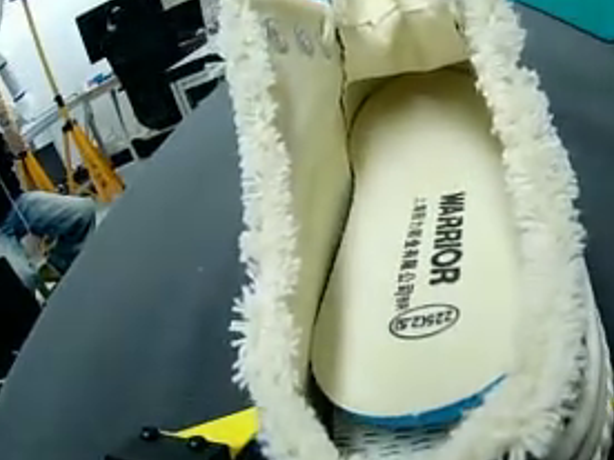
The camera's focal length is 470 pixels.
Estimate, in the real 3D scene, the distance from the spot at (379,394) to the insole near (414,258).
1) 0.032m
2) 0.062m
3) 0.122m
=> 1
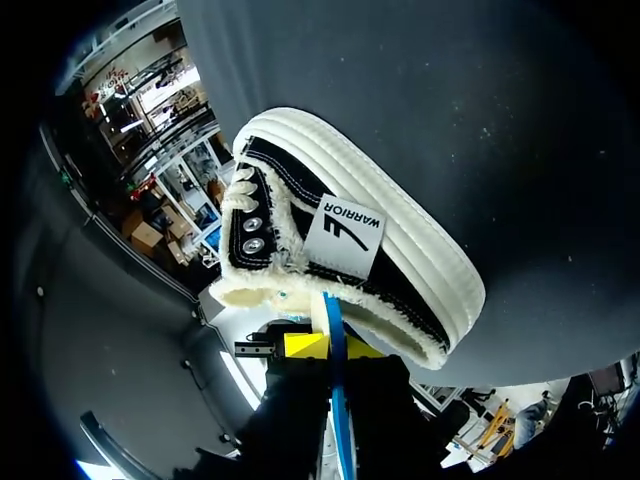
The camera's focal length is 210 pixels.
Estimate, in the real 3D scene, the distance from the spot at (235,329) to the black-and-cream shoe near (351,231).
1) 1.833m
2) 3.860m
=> 2
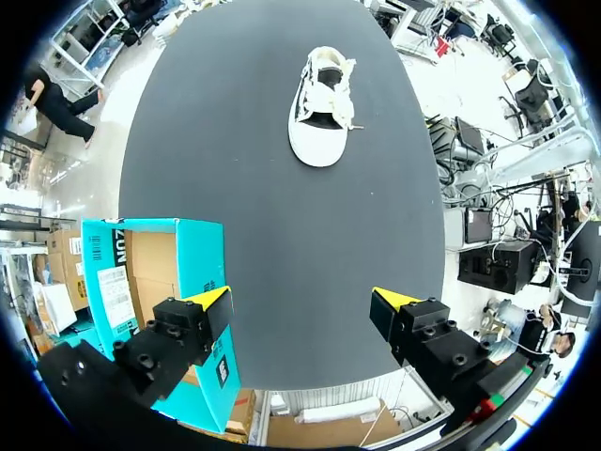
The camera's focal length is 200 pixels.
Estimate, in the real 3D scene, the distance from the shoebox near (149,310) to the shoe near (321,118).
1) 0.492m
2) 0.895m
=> 1
